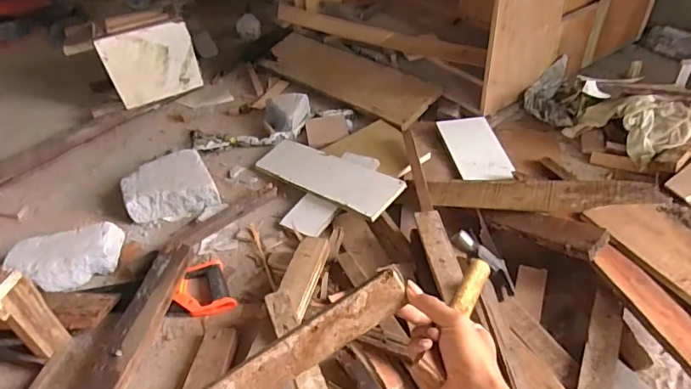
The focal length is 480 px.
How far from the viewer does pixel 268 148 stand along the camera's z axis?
1.297 meters

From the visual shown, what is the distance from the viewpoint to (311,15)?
5.998 ft

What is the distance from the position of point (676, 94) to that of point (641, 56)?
549 mm

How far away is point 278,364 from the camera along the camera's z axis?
46.2 centimetres

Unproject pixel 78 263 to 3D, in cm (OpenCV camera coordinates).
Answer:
(-55.4, 14.3, 99.1)

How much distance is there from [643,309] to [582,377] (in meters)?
0.140

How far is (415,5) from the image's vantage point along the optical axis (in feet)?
5.894

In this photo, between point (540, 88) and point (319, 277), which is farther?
point (540, 88)

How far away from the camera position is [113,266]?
40.07 inches

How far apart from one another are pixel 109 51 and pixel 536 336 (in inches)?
51.99

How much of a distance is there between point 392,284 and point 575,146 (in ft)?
3.066

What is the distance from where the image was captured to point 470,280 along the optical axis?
0.557m

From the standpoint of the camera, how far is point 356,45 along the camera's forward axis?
1609 millimetres

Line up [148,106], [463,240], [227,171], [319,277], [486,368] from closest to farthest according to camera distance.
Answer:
[486,368]
[463,240]
[319,277]
[227,171]
[148,106]

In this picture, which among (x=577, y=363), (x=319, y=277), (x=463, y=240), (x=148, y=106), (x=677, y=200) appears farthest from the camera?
(x=148, y=106)

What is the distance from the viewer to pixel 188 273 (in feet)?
3.219

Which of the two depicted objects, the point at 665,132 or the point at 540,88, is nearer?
the point at 665,132

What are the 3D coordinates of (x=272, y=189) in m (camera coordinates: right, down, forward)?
(-0.173, -0.011, 1.138)

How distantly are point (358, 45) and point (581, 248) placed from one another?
3.415 feet

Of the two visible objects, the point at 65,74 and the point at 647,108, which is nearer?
the point at 647,108

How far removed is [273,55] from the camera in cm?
167.7

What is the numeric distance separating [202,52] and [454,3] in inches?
36.65

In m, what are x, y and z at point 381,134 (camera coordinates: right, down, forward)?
(0.093, -0.154, 1.229)
